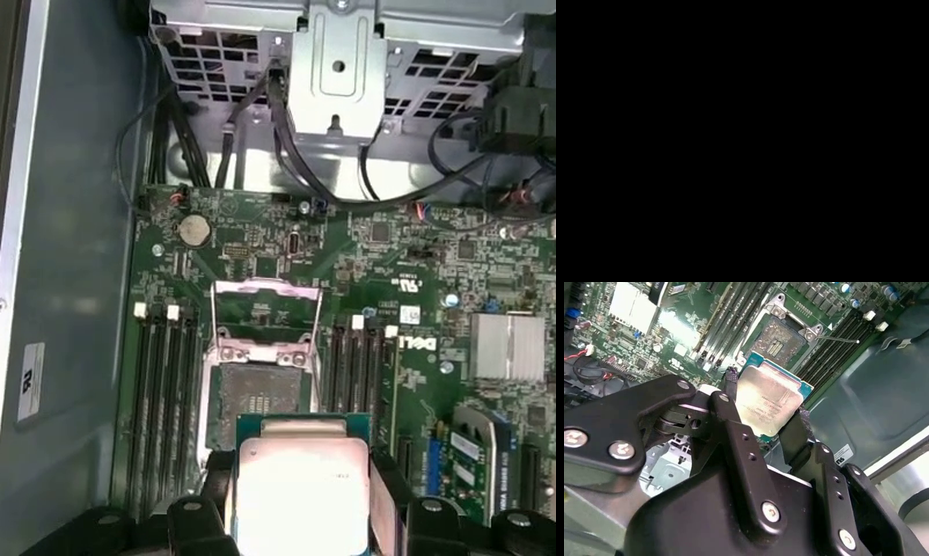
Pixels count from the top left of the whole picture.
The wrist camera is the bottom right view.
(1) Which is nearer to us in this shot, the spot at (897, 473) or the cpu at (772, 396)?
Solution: the cpu at (772, 396)
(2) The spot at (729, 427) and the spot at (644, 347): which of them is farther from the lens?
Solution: the spot at (644, 347)
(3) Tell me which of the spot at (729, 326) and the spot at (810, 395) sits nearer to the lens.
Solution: the spot at (729, 326)
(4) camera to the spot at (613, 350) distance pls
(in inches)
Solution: 11.3 inches
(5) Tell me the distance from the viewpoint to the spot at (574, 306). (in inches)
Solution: 9.8 inches
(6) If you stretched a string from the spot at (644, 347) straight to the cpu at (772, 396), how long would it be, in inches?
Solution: 8.5 inches
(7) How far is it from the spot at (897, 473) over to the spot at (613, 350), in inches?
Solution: 16.9 inches
